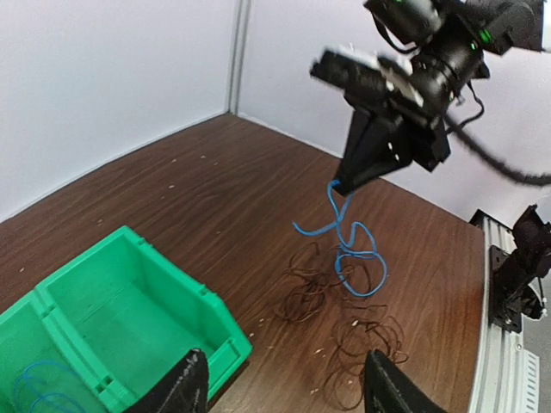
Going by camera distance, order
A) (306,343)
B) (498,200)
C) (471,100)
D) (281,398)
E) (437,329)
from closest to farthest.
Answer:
(281,398), (306,343), (437,329), (471,100), (498,200)

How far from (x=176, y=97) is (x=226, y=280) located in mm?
473

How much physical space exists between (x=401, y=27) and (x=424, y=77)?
0.167 feet

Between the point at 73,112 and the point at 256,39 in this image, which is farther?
the point at 256,39

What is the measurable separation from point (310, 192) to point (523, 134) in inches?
18.40

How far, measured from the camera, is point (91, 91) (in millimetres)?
417

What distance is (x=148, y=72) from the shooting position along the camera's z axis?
507mm

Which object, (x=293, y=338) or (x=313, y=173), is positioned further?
(x=313, y=173)

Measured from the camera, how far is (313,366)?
279mm

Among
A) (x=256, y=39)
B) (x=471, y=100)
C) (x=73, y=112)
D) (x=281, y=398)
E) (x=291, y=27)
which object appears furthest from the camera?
(x=256, y=39)

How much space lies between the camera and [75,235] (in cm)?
35.1

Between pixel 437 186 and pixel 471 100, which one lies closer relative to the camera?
pixel 471 100

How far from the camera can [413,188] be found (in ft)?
2.109

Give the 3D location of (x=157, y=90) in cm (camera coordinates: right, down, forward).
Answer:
(-27.3, -27.0, 55.0)

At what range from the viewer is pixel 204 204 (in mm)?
448

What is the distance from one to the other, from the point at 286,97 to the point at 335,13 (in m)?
0.252

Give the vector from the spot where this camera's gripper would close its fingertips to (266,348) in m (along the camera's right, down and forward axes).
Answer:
(-0.019, 0.090, 0.195)

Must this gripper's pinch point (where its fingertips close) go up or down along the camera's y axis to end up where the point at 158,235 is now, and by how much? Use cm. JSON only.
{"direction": "up", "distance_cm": 2.4}

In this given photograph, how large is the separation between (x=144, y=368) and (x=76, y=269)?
119mm

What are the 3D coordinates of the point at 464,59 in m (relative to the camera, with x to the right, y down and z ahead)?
(0.163, -0.140, 0.200)

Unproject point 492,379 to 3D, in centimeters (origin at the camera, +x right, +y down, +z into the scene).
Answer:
(27.6, 21.7, 26.9)

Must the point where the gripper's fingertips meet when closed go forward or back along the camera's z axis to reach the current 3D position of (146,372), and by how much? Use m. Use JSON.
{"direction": "forward", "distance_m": 0.145}

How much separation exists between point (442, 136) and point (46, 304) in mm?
372

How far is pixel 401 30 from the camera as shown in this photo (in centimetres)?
20.9

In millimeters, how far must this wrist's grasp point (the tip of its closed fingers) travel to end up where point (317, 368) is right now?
218

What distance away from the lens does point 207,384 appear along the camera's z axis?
0.298 feet

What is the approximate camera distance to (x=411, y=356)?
0.298 m
